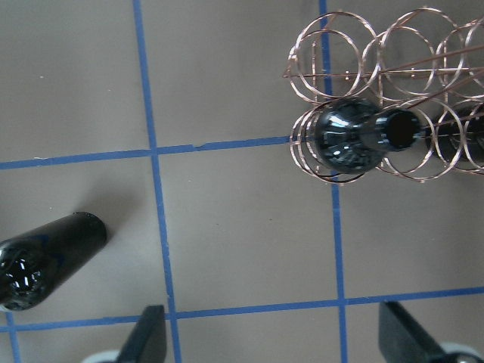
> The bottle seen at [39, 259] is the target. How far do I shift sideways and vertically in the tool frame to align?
left 212 millimeters, then down 34 millimeters
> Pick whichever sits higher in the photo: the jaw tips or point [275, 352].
the jaw tips
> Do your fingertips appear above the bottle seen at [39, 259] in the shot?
no
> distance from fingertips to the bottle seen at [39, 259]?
281 millimeters
